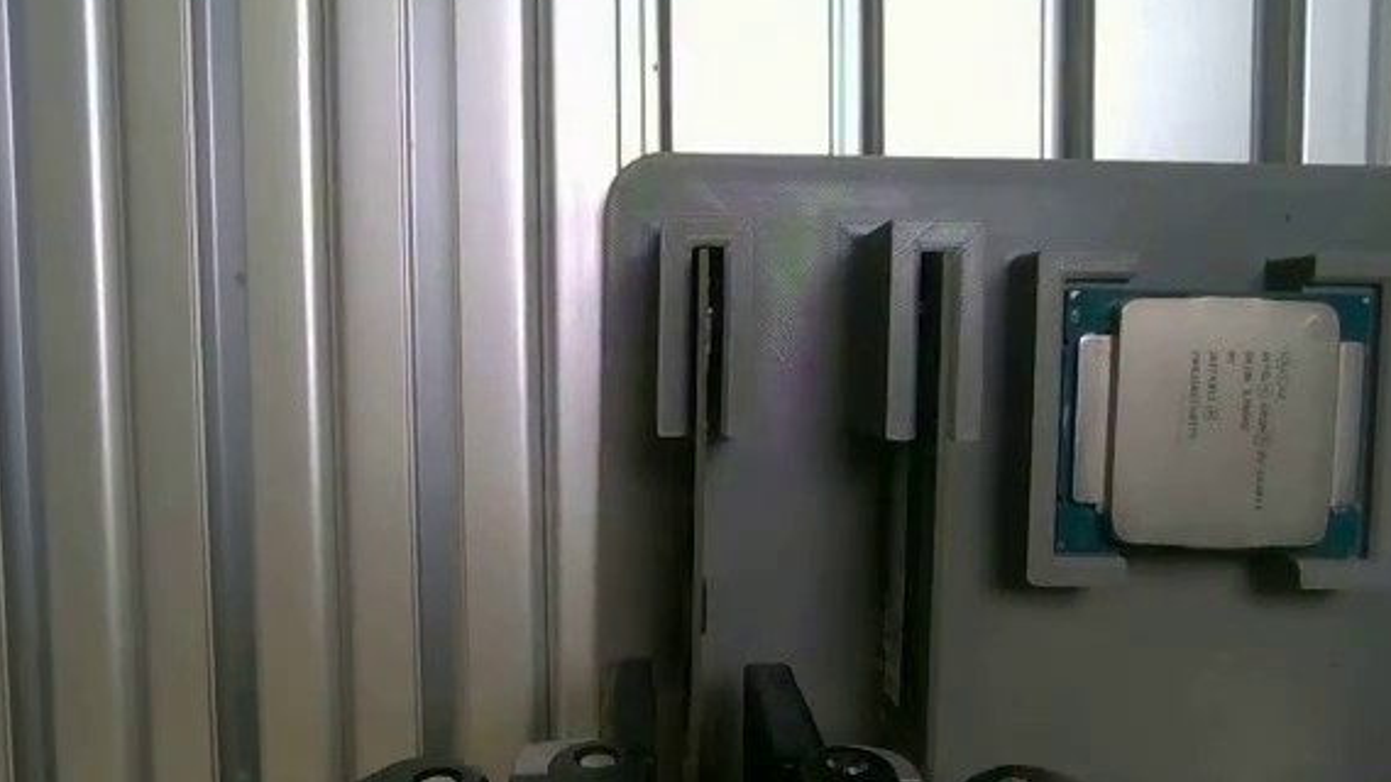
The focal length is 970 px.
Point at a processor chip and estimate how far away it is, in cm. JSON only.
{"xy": [1225, 382], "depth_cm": 16.0}
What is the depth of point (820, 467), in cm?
17.6
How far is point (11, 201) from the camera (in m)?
0.182
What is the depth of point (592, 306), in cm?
18.0
